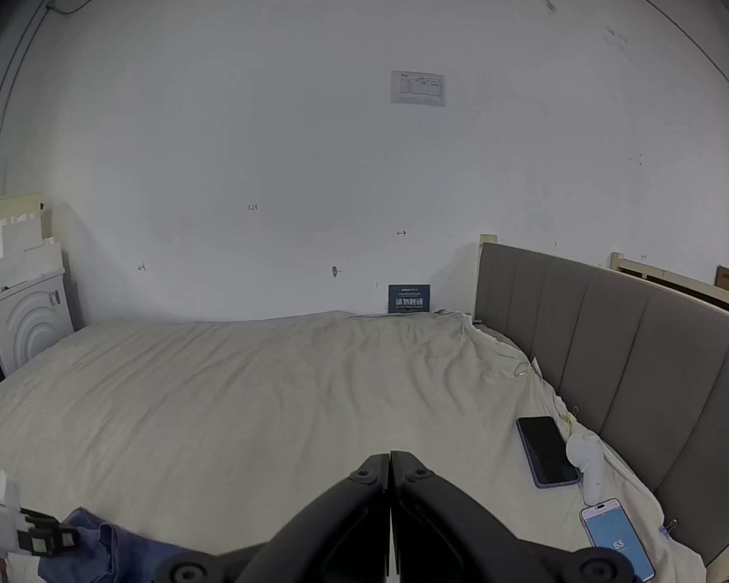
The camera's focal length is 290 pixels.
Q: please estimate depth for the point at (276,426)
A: about 19.8 inches
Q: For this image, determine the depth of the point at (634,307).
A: about 12.9 inches
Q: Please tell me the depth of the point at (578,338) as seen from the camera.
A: about 18.5 inches
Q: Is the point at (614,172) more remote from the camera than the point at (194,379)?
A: yes
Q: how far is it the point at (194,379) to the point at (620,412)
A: about 37.4 inches
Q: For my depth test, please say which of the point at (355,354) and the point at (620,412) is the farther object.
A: the point at (355,354)
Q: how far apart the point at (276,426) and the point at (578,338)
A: about 24.7 inches
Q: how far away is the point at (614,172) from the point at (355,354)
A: about 62.8 inches
